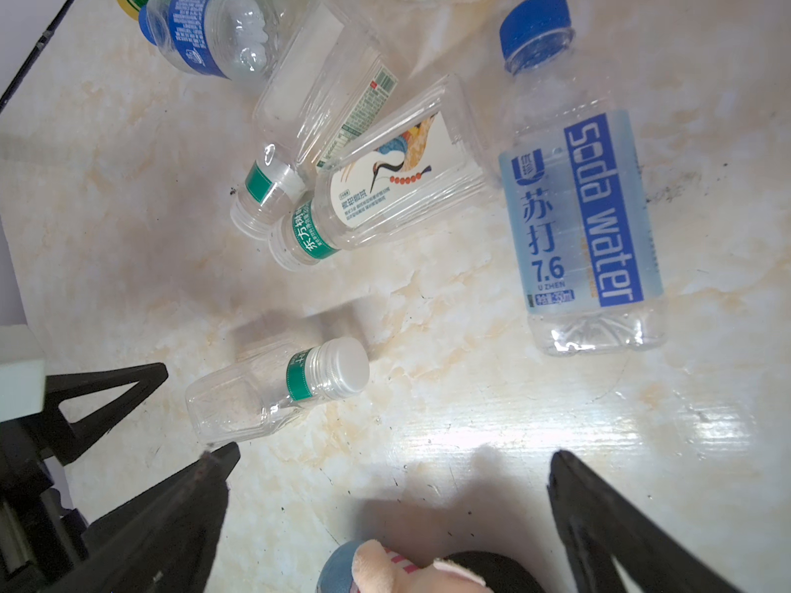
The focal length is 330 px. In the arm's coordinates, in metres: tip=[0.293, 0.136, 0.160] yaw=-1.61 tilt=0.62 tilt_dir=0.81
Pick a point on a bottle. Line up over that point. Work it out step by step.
Bottle: pixel (593, 289)
Where the gripper would land: (486, 345)
Gap right in the picture ~ 0.056 m
Gap up in the picture ~ 0.042 m
Picture right, in the arm's axes = (cos(yaw), sin(yaw)) = (cos(-1.61), sin(-1.61)) = (-0.039, -0.999)
Picture up, in the arm's axes = (-sin(yaw), cos(yaw)) = (0.999, -0.039)
Move = gap right * picture right + gap up * picture up = 0.056 * (-0.039, -0.999) + 0.042 * (0.999, -0.039) = (0.040, -0.058) m
Goal = tip + move = (0.293, 0.136) + (0.040, -0.058) = (0.333, 0.078) m
Length of the move = sqrt(0.040**2 + (-0.058)**2) = 0.070 m
Lined up to begin with (within 0.02 m)? 0.070 >= 0.02, so no
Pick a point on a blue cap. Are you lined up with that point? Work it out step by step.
Blue cap: pixel (141, 21)
Where the gripper would land: (486, 345)
Gap right in the picture ~ -0.279 m
Gap up in the picture ~ 0.244 m
Picture right, in the arm's axes = (cos(yaw), sin(yaw)) = (cos(-1.61), sin(-1.61)) = (-0.039, -0.999)
Picture up, in the arm's axes = (-sin(yaw), cos(yaw)) = (0.999, -0.039)
Move = gap right * picture right + gap up * picture up = -0.279 * (-0.039, -0.999) + 0.244 * (0.999, -0.039) = (0.255, 0.269) m
Goal = tip + move = (0.293, 0.136) + (0.255, 0.269) = (0.548, 0.405) m
Length of the move = sqrt(0.255**2 + 0.269**2) = 0.371 m
Lined up (within 0.02 m)? 0.371 >= 0.02, so no
